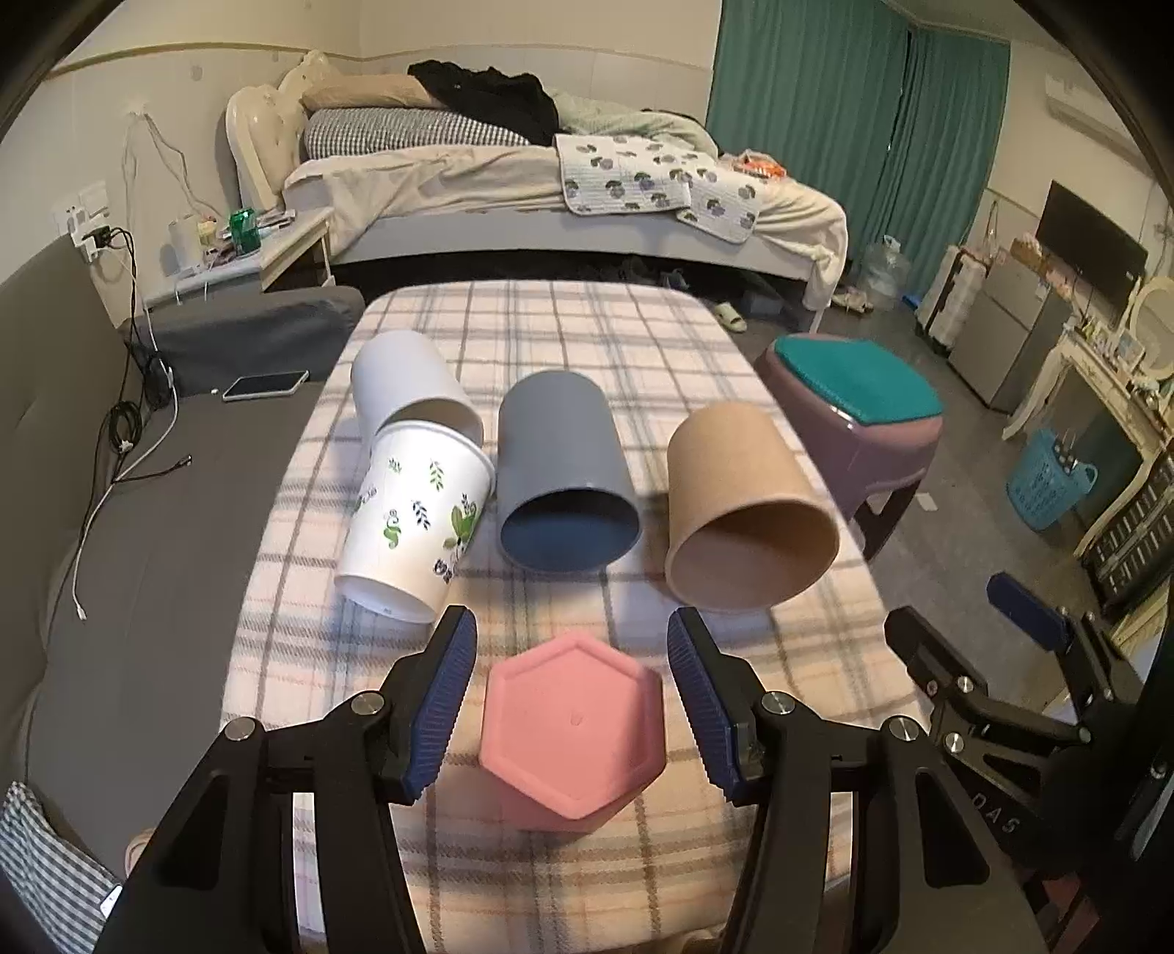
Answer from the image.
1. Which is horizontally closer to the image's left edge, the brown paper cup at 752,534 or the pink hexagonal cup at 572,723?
the pink hexagonal cup
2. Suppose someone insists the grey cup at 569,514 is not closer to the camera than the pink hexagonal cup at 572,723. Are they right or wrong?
right
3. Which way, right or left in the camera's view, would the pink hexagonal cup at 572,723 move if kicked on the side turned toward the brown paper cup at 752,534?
left
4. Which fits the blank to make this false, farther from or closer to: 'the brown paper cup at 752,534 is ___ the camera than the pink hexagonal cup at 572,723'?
closer to
